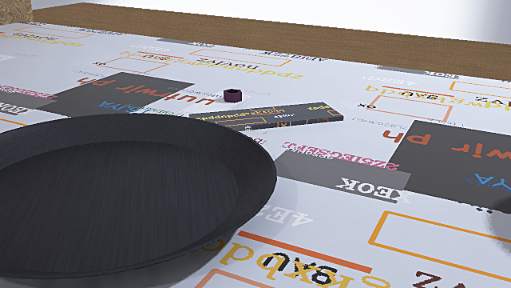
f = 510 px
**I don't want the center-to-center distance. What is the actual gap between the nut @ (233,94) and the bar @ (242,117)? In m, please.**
0.024

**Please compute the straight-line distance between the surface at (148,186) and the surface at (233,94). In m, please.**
0.147

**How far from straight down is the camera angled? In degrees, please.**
68

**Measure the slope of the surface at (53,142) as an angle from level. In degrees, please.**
31

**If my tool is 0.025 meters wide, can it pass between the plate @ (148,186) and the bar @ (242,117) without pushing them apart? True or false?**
false

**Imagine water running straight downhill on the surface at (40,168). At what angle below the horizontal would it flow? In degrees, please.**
0

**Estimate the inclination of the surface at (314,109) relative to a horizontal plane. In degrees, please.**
0

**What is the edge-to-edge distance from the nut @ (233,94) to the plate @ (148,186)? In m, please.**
0.078

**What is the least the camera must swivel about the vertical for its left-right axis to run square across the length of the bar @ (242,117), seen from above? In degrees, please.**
71

